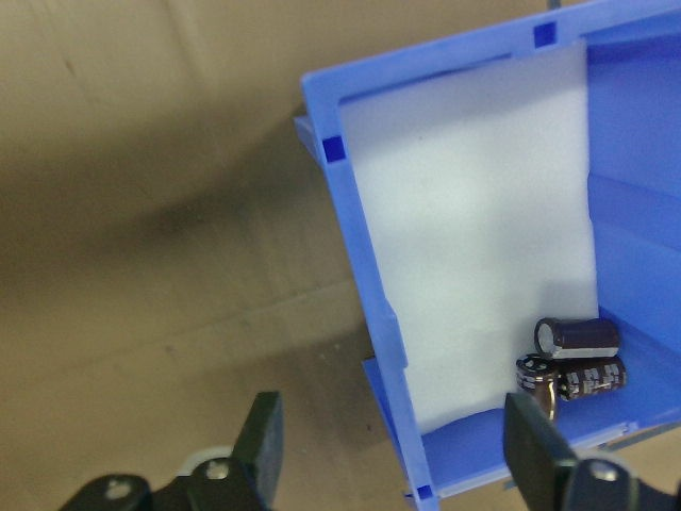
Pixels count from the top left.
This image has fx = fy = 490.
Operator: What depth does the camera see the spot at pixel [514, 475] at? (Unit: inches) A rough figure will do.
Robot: about 5 inches
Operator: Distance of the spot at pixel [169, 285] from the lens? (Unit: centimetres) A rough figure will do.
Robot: about 35 centimetres
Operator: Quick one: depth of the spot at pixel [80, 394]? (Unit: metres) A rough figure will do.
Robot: about 0.37 metres
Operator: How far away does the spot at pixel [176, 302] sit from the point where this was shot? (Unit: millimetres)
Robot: about 358 millimetres
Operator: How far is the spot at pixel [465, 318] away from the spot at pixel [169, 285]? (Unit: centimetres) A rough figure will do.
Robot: about 22 centimetres
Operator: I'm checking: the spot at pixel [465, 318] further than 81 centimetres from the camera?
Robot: no
